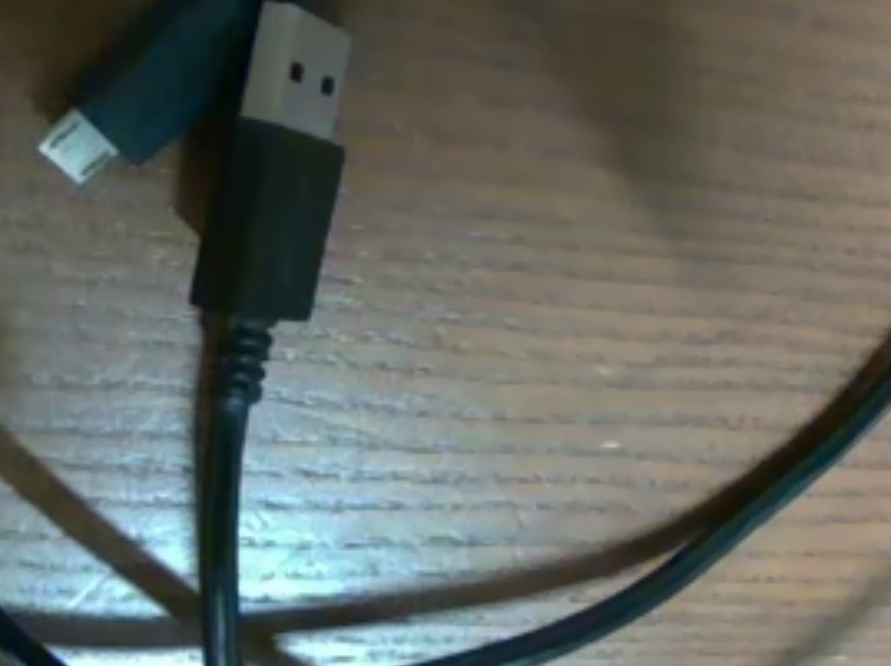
* **the USB plug at (266, 223) - width:** 1.3 cm
* **the USB plug at (266, 223) tip-to-tip length:** 3.4 cm
